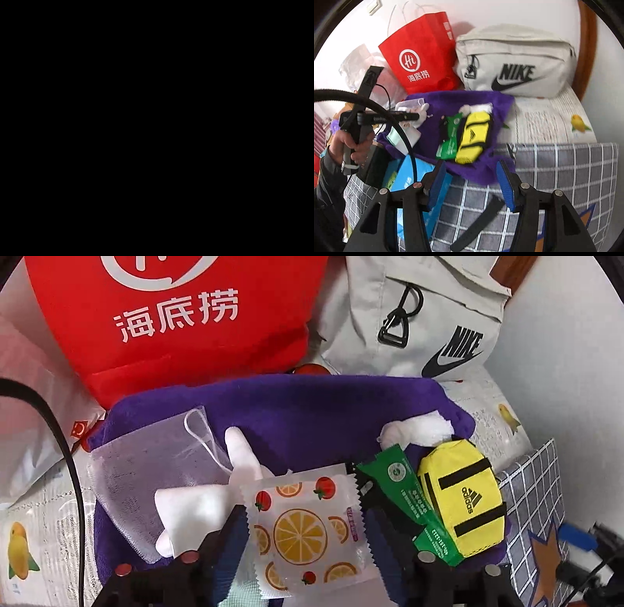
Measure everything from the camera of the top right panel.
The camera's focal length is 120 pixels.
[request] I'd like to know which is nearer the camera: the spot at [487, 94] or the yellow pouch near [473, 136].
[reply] Pretty sure it's the yellow pouch near [473, 136].
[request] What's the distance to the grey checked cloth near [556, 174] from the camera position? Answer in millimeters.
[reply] The grey checked cloth near [556, 174] sits about 165 millimeters away.
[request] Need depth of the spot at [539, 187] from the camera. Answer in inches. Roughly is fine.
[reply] Estimated at 7 inches.
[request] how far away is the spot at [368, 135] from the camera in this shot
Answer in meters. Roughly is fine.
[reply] It's roughly 0.17 meters from the lens.
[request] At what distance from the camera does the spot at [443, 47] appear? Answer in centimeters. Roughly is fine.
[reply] About 27 centimeters from the camera.
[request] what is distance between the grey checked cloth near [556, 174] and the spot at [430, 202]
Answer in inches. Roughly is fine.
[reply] It's about 8 inches.
